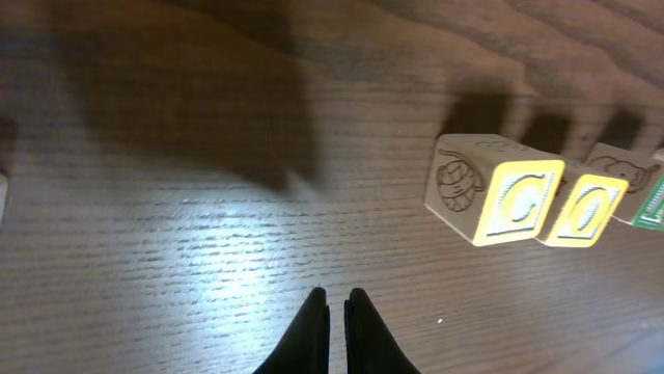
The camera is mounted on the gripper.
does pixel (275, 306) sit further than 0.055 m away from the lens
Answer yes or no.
yes
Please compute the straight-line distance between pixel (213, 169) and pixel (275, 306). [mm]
62 mm
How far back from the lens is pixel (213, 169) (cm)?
10.2 cm
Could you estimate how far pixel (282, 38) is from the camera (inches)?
3.7 in
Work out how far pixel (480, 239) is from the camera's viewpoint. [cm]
11.1 cm
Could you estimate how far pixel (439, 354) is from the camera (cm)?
18.6 cm
